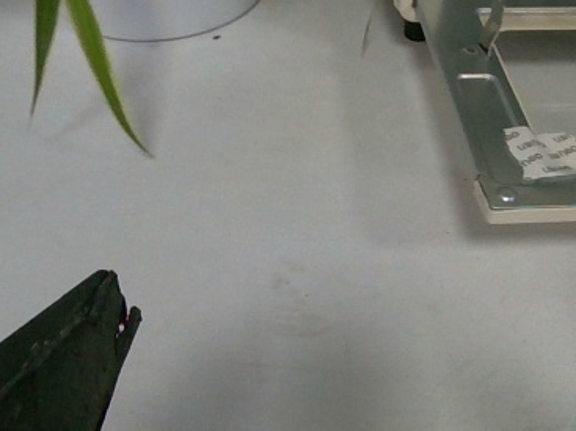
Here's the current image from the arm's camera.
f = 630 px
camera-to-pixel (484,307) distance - 23.5 cm
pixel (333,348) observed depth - 22.4 cm
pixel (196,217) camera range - 26.8 cm
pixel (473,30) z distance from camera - 29.1 cm
